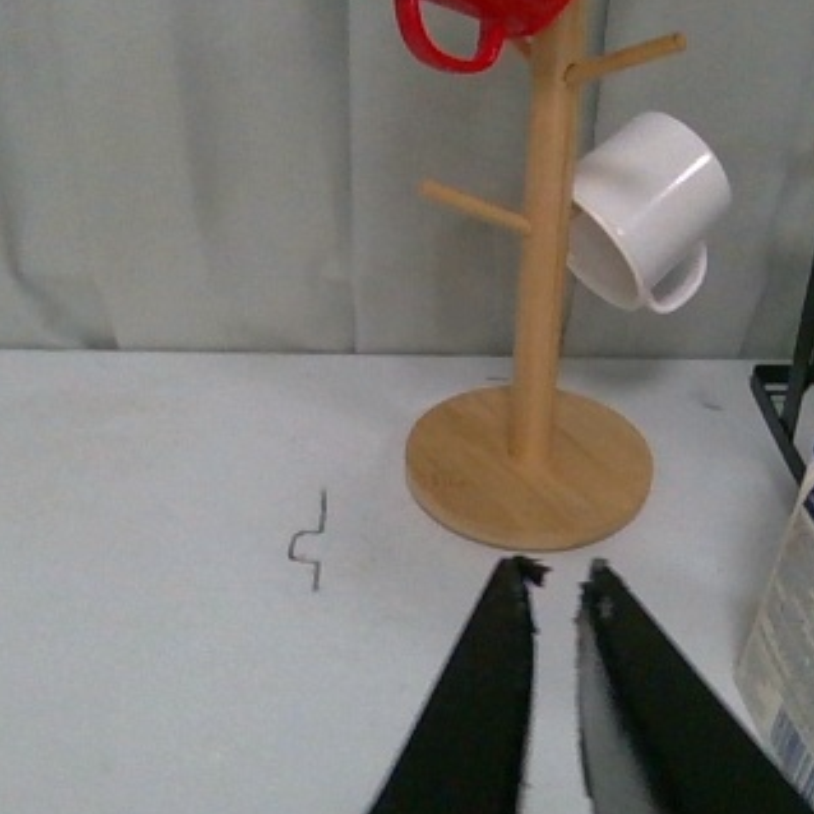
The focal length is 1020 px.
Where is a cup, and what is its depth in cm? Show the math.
Pixel: (649, 190)
Endpoints: (613, 305), (675, 119)
Apparent span = √((675 − 613)² + (305 − 119)²) = 196 px
Physical span ≈ 9.0 cm
Distance from the camera = focal length × physical span ÷ apparent span = 1020 × 9.0 ÷ 196 = 46.8 cm
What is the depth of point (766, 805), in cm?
6.8
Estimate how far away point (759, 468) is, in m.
0.534
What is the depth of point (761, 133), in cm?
51.8
